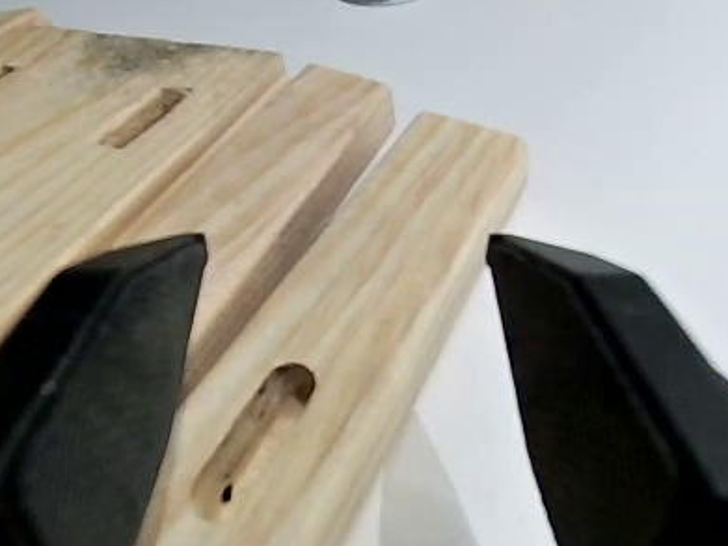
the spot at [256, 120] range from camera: 0.176 metres
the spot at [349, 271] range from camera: 0.131 metres
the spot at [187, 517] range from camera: 0.095 metres
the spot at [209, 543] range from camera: 0.092 metres
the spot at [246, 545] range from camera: 0.091 metres
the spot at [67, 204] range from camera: 0.148 metres
